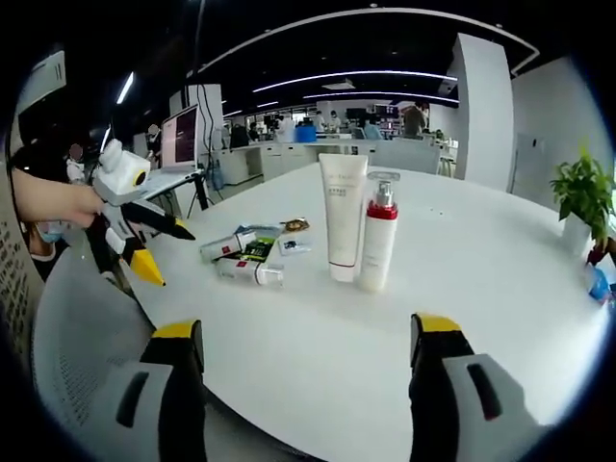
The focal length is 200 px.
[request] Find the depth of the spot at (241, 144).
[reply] 128.1 inches.
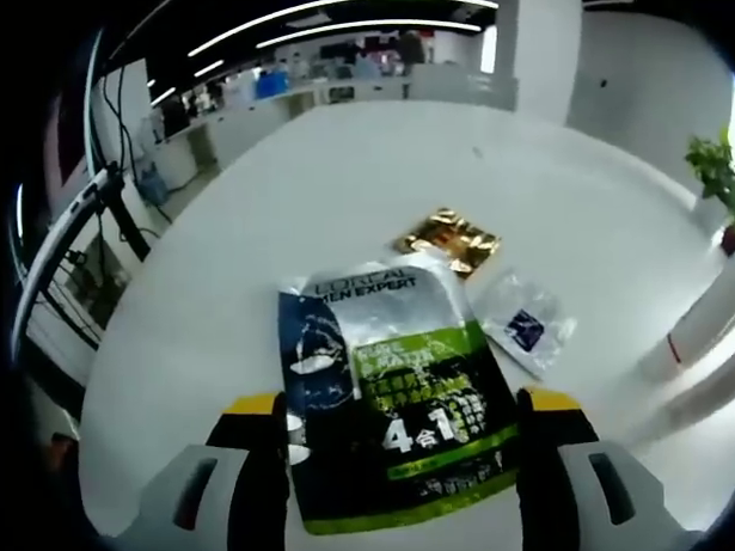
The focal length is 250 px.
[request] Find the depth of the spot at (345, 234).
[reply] 8.1 inches.
